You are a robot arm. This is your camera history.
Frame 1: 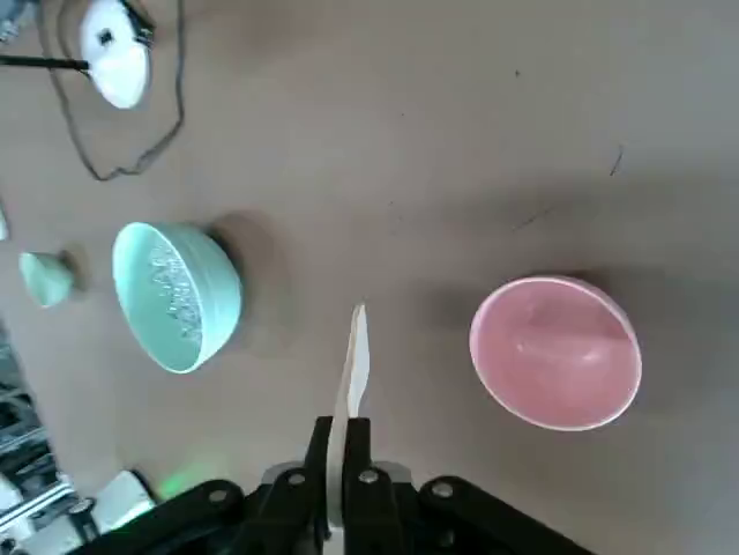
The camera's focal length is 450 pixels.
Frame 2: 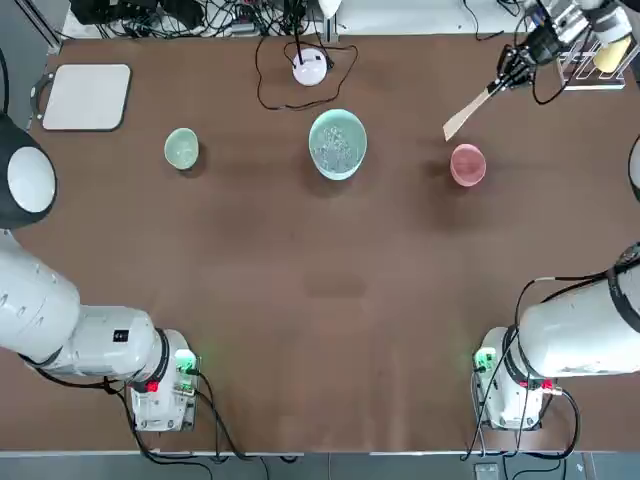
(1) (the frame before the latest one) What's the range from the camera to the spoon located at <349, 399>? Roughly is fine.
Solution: Around 163 millimetres
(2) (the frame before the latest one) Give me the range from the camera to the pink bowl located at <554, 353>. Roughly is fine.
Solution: Around 364 millimetres
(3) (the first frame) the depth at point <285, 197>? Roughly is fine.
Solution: Around 514 millimetres
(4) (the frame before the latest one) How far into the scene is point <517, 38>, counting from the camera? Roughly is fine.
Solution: Around 329 millimetres
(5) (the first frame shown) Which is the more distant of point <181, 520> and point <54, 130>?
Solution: Point <54, 130>
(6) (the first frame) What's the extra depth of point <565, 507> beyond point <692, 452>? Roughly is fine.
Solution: Around 76 millimetres
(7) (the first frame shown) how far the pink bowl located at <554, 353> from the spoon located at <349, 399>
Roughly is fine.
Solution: Around 256 millimetres
